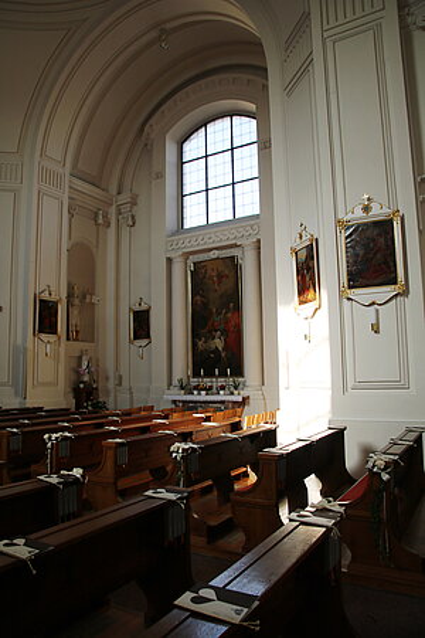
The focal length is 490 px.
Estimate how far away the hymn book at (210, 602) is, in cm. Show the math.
Edge pixels: (182, 594), (252, 612)
True span ≈ 21.1 cm
Span in the image = √((252 - 182)² + (612 - 594)²) = 72 px
Depth = focal length × true span / span in the image = 490 × 21.1 / 72 = 143.6 cm
